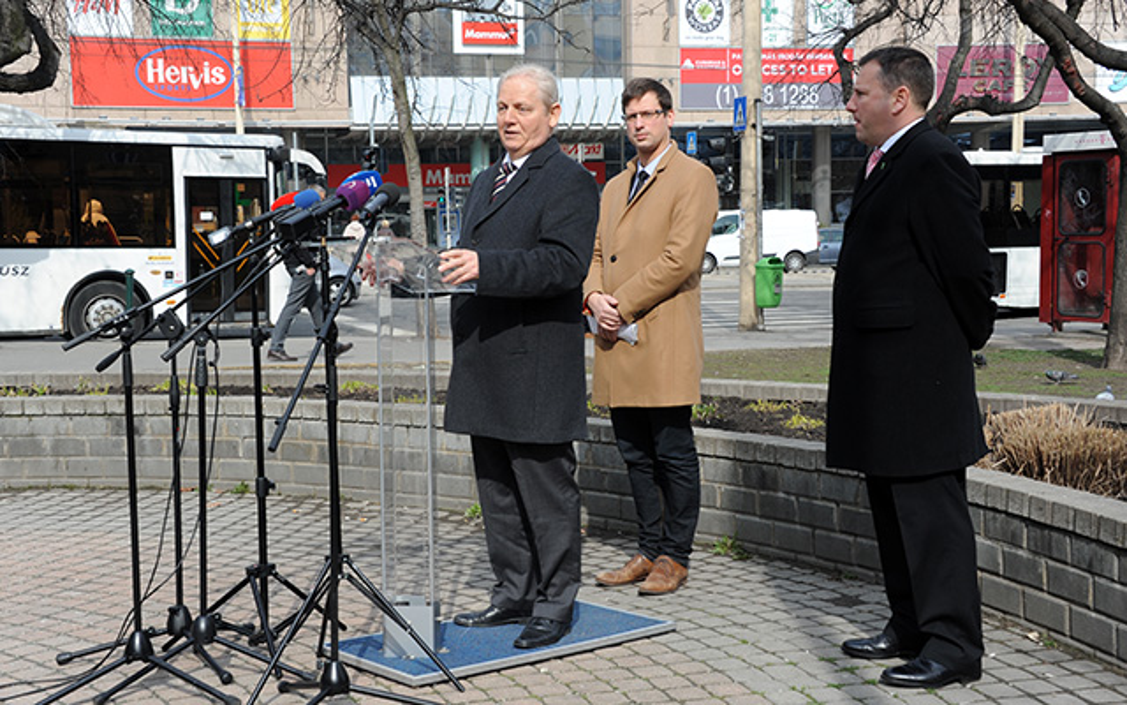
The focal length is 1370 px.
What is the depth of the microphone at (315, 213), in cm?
439.8
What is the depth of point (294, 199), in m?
4.531
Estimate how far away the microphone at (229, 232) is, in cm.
446.1
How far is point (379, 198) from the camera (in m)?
4.465
